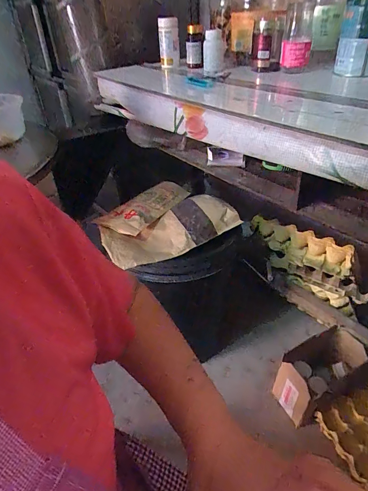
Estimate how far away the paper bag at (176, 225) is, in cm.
81.3
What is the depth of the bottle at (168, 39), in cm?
79.1
